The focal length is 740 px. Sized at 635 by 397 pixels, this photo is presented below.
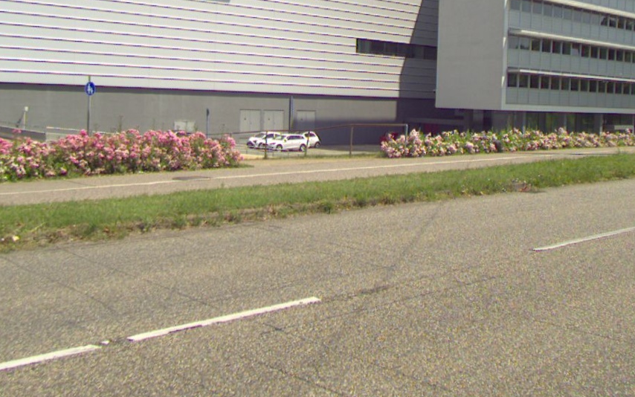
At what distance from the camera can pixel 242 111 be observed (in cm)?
6832

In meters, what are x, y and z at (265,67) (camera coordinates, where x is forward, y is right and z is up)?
(69.18, -4.98, 11.95)

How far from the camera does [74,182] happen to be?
493 inches

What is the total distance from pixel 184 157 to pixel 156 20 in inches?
1940

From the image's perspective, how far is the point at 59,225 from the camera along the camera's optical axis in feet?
27.1

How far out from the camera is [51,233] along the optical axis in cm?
807

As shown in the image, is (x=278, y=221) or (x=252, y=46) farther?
(x=252, y=46)

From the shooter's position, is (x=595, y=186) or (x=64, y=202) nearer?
(x=64, y=202)

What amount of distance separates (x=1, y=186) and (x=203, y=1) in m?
54.8

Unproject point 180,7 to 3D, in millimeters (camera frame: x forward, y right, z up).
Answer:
(62288, -11927, 15940)

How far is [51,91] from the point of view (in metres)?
56.1

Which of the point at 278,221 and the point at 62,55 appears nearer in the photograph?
the point at 278,221

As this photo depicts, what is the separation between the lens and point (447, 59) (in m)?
70.5

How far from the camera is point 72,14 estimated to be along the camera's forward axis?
184ft

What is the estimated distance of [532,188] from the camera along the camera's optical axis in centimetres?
1403

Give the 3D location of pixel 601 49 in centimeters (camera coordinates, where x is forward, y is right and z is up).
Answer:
(7667, 2934, 1489)

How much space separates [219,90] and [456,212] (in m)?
57.6

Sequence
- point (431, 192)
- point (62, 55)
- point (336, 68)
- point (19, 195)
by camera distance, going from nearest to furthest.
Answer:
point (19, 195) < point (431, 192) < point (62, 55) < point (336, 68)

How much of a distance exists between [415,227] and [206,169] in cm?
672

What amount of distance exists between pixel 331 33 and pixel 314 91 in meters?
6.21

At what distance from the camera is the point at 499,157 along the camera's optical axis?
18817 millimetres

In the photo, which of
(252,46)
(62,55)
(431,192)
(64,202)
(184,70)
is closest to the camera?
(64,202)

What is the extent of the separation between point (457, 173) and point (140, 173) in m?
6.01
